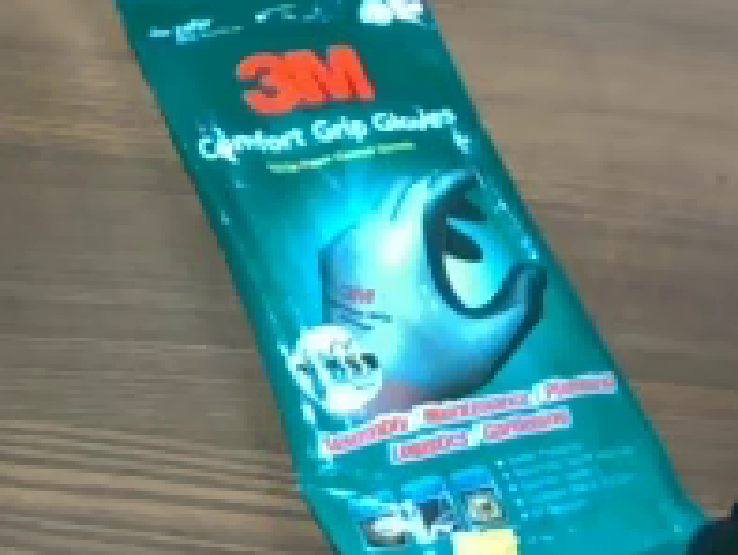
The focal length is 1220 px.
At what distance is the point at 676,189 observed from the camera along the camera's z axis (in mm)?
546

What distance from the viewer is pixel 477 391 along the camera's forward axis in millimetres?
436

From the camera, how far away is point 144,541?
396 millimetres

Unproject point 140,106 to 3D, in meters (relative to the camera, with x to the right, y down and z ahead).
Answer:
(-0.094, -0.069, 0.487)

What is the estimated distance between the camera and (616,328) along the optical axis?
1.633 feet

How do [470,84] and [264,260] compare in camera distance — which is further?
[470,84]

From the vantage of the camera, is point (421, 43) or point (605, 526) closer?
point (605, 526)

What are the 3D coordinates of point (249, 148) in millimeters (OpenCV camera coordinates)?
(-48, -50, 473)

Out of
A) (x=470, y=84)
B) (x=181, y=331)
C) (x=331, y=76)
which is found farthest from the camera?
(x=470, y=84)

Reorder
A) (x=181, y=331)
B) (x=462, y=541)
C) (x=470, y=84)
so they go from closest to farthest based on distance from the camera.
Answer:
(x=462, y=541), (x=181, y=331), (x=470, y=84)

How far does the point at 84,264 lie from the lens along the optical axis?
0.441 m

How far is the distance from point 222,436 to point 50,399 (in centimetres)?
6.0

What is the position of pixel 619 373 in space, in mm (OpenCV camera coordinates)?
(86, 32, 464)

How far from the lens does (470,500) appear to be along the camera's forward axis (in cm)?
41.2

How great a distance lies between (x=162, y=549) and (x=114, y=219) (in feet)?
0.415

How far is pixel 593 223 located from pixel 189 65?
0.177 meters

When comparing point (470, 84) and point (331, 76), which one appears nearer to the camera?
point (331, 76)

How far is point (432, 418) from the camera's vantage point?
42.5 cm

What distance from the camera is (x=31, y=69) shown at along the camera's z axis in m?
0.482

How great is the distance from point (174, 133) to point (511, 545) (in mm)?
192

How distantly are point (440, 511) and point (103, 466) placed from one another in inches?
4.30

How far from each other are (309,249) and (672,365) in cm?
14.7

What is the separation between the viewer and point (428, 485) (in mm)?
411
